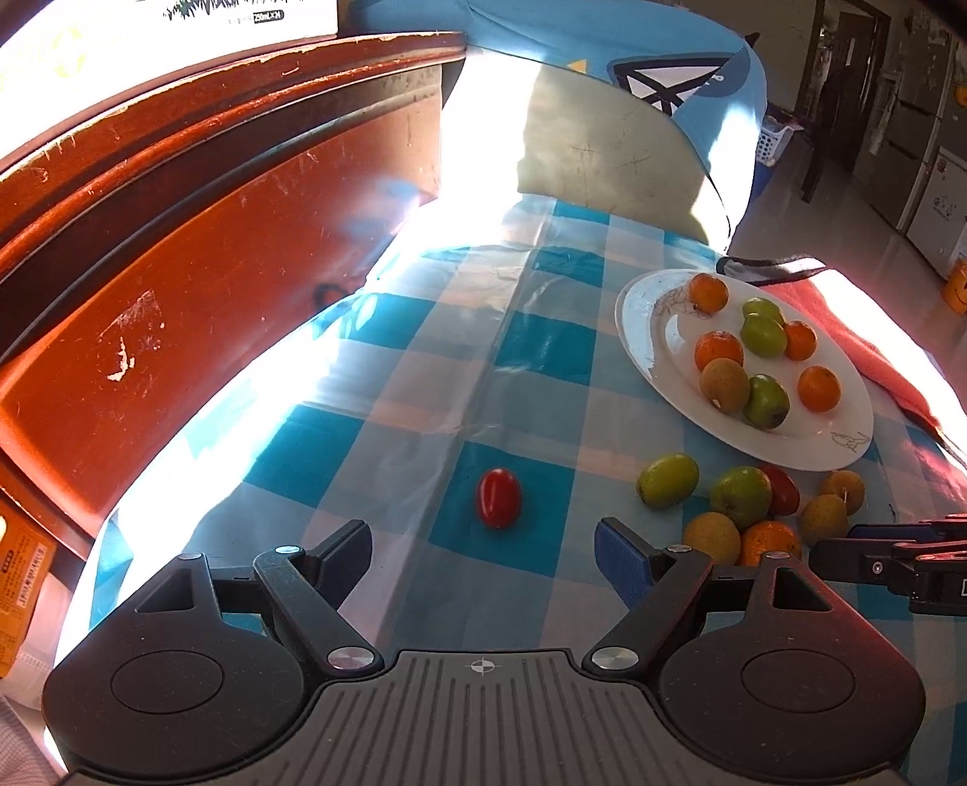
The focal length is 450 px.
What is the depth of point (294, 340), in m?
0.254
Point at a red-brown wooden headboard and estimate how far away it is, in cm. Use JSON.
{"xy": [181, 242], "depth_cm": 15.4}
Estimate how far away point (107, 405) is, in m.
0.138
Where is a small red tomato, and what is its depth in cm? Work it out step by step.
Position in the image: (498, 497)
Edges: (498, 467), (498, 529)
Size in pixels = 529 - 467 = 62 px
Physical size: about 2.7 cm
Depth = focal length * physical size / size in pixels = 450 * 2.7 / 62 = 19.6 cm
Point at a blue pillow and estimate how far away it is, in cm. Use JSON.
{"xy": [604, 72], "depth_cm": 30.7}
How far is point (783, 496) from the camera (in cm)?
18.8
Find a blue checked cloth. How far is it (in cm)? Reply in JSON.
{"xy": [544, 350], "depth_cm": 26.8}
